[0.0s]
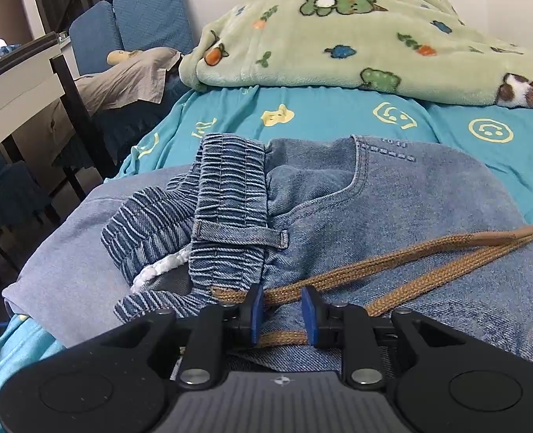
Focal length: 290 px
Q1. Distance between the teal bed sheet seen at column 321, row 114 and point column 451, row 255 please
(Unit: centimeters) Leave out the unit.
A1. 34.0

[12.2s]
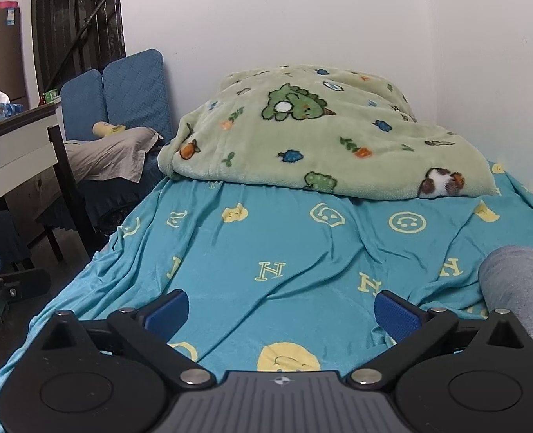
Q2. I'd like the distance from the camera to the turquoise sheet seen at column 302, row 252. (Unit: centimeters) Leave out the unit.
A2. 44.8

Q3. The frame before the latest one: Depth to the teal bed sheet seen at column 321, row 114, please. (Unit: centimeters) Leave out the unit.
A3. 41.9

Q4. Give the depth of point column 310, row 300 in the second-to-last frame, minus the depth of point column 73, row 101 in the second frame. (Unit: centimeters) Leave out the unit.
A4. -109.0

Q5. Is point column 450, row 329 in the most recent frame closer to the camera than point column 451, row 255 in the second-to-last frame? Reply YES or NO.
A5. YES.

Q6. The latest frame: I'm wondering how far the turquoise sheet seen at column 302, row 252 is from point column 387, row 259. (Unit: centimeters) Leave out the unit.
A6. 13.3

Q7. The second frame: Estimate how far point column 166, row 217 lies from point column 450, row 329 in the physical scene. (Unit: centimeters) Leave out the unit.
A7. 61.1

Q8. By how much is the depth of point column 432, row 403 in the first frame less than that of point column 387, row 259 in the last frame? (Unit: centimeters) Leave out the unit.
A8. 38.2

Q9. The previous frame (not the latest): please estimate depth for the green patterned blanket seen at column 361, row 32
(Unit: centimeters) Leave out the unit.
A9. 47.2

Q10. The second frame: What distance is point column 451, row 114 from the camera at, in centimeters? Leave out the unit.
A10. 97.3

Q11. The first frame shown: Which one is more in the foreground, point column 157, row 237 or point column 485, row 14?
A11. point column 157, row 237

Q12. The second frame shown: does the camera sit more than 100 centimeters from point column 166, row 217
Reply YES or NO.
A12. NO.

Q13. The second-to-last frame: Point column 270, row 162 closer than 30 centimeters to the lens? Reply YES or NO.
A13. YES.

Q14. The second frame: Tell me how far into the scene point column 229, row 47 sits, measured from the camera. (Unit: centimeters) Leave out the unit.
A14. 112.9

